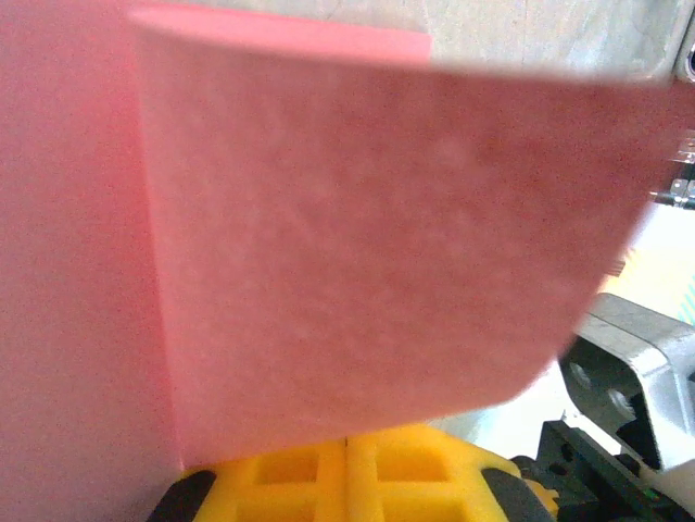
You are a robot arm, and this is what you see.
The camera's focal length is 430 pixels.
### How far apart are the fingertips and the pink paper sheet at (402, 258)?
5.1 centimetres

